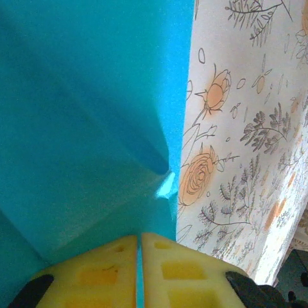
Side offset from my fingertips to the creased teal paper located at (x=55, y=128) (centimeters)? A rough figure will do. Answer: 2cm left.
